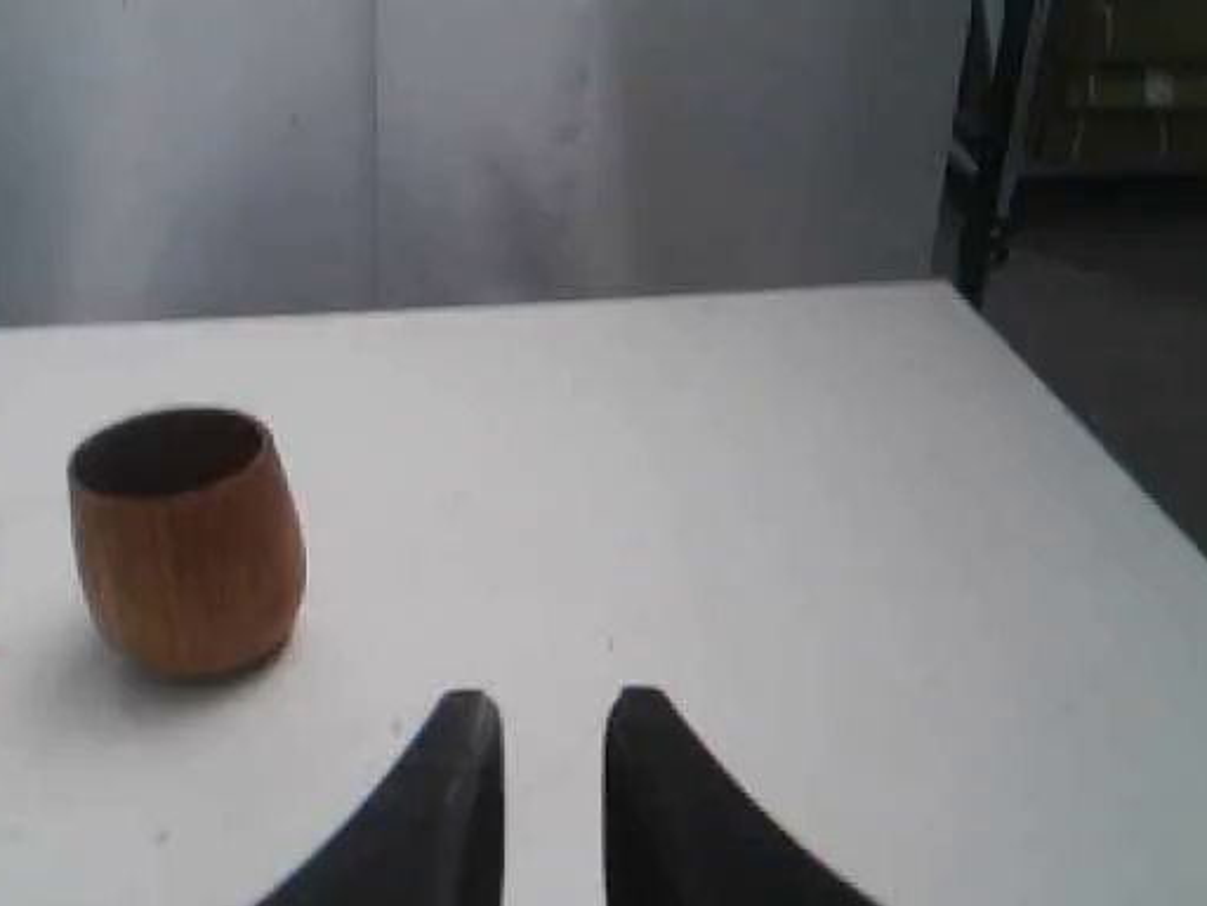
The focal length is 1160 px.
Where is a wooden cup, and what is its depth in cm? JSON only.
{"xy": [189, 548], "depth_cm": 37.0}
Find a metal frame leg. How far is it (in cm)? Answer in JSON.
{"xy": [996, 133], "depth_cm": 92.2}
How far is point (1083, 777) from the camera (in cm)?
36.9
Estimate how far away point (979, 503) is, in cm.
50.2
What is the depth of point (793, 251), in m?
0.858
